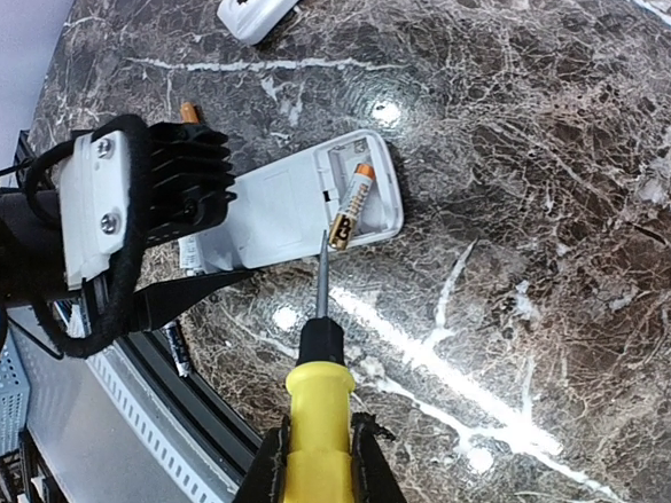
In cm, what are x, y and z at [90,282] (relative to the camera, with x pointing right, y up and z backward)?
(-10.5, -1.4, -14.5)

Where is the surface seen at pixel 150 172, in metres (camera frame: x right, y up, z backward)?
(-0.050, 0.021, -0.096)

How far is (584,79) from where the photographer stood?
0.144 m

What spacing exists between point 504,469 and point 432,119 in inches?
7.10

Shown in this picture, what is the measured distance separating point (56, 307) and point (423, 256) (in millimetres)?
443

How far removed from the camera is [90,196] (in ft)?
0.370

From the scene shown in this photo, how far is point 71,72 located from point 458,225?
0.485 meters

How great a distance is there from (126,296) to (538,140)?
6.79 inches

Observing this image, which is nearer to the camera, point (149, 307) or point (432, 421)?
point (149, 307)

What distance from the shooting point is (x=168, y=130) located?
111mm

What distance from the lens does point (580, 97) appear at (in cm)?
14.6

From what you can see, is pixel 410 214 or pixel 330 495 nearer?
pixel 330 495

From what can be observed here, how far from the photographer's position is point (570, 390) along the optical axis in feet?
0.503

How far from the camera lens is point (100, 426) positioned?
355 millimetres

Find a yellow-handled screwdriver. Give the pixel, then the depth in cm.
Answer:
(318, 393), 9.3 cm

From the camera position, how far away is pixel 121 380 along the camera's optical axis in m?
0.320

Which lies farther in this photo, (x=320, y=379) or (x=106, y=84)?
(x=106, y=84)

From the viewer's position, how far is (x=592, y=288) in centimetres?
14.9
